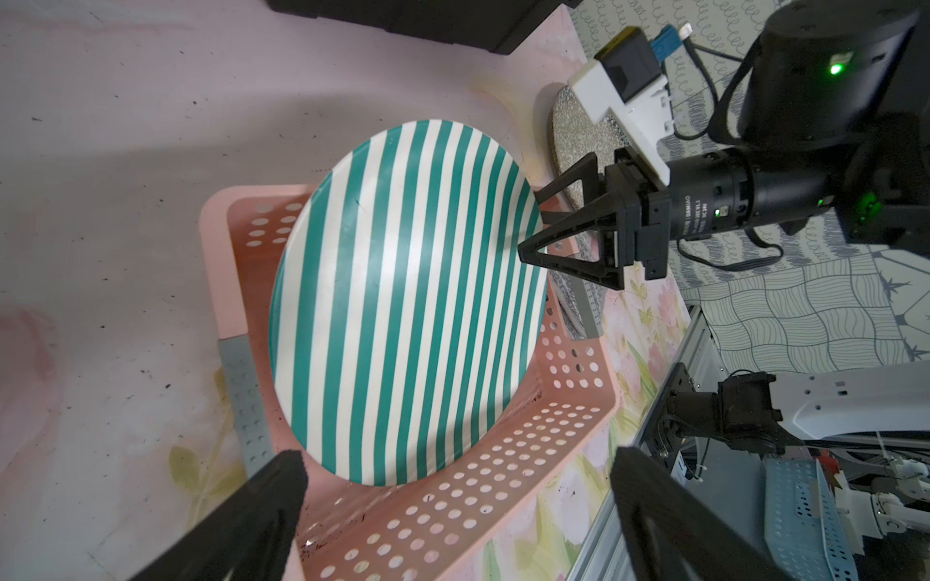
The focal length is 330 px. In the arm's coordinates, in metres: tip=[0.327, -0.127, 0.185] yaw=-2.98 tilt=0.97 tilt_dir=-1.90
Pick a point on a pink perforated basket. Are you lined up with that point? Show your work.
Pink perforated basket: at (369, 539)
Spot straight below the gripper: (337, 436)
Gap right in the picture ≈ 0.032 m
Gap up in the picture ≈ -0.059 m
Picture right, in the arm's axes = (cos(yaw), sin(yaw)) = (cos(-2.98), sin(-2.98)) = (-0.987, -0.161)
Picture up, in the arm's axes = (-sin(yaw), cos(yaw)) = (0.161, -0.987)
Move = gap right · picture right + gap up · picture up = 0.032 · (-0.987, -0.161) + (-0.059) · (0.161, -0.987) = (-0.041, 0.053) m
Goal = tip + move = (0.327, -0.127) + (-0.041, 0.053) = (0.286, -0.074) m
Distance to move = √((-0.041)² + 0.053²) = 0.067 m
Lined up (within 0.02 m)? 0.067 ≥ 0.02, so no
